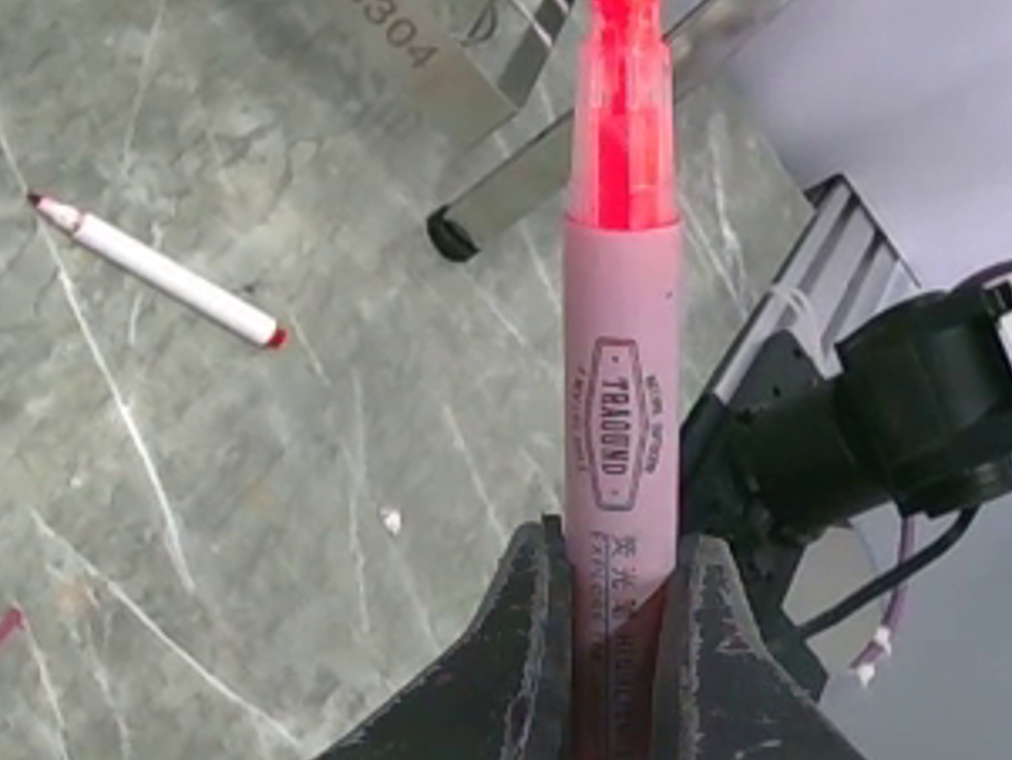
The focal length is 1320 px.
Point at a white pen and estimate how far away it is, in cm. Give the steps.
Position in the image: (82, 226)
Opposite edges: (28, 196), (285, 343)
Size in the image = sqrt((285 - 28)^2 + (343 - 196)^2) = 296 px
Physical size ≈ 8.7 cm
Distance from the camera = focal length * physical size / size in the image = 1320 * 8.7 / 296 = 38.8 cm
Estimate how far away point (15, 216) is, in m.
0.376
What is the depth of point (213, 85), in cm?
45.7
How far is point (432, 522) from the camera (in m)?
0.456
